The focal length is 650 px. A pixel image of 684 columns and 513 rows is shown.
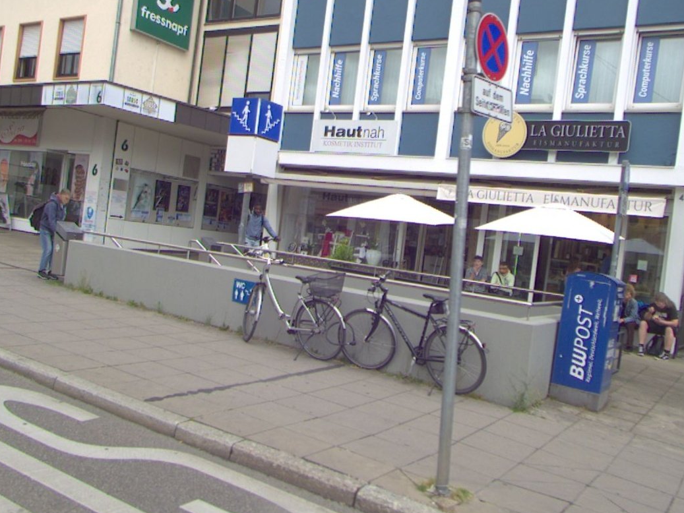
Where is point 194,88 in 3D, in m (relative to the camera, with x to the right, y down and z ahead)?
(-4.43, -4.85, 19.44)

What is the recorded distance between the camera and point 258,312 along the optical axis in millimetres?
7767

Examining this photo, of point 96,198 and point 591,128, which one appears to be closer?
point 591,128

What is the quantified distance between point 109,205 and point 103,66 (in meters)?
3.71

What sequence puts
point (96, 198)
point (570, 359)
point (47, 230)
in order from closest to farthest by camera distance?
point (570, 359)
point (47, 230)
point (96, 198)

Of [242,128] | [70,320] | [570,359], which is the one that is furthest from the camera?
[242,128]

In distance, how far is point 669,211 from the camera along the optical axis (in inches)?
507

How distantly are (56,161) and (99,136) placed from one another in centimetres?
562

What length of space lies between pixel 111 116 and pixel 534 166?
10.4 meters

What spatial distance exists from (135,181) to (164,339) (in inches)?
449

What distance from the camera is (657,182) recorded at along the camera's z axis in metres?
12.5

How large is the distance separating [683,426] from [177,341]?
5.71 meters

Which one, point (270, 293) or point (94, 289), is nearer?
point (270, 293)

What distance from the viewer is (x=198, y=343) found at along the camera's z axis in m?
7.67

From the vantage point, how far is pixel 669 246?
12857 mm

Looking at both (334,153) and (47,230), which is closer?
(47,230)

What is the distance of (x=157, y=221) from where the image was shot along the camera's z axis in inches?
736

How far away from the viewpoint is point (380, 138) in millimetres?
15910

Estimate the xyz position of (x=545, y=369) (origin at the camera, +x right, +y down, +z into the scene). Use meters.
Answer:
(2.14, 1.14, 6.88)

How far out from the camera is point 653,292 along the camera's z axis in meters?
13.6

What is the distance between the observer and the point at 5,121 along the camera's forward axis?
19.2 metres

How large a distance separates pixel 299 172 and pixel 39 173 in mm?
7619

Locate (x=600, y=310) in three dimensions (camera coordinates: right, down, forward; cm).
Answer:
(276, 55, 702)
